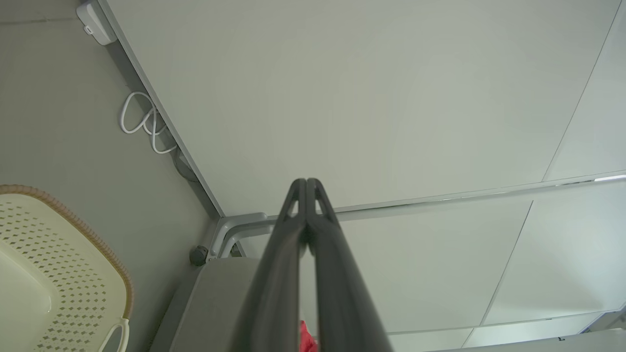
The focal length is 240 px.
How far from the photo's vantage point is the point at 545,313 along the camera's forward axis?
3.991ft

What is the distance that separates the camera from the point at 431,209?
2.780 ft

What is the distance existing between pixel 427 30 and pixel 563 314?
5.581 ft

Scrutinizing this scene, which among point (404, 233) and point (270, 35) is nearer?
point (270, 35)

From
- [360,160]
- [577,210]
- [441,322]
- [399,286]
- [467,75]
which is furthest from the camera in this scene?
[441,322]

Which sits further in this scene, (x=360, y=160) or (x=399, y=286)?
(x=399, y=286)

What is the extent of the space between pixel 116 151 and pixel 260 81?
0.399 m

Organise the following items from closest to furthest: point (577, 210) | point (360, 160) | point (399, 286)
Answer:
point (360, 160), point (577, 210), point (399, 286)

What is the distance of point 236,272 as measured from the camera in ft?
2.271

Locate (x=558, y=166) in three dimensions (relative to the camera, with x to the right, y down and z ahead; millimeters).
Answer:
(786, -7, 736)

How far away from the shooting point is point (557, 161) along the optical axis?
0.727 m

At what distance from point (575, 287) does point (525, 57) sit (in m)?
1.241

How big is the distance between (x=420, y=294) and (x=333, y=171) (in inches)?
32.52

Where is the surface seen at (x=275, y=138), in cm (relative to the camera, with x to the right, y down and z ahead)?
(-11.4, -8.9, 70.6)

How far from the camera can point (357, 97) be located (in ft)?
2.084

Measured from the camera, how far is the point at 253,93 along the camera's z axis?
2.075 feet

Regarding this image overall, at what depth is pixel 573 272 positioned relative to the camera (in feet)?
3.347

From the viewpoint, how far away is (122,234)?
558 millimetres

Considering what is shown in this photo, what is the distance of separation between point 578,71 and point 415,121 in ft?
1.415

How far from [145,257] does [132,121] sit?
0.370m

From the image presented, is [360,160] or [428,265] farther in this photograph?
[428,265]

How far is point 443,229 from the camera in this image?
898 millimetres

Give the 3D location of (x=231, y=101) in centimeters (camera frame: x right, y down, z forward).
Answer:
(-22.3, -18.2, 64.6)
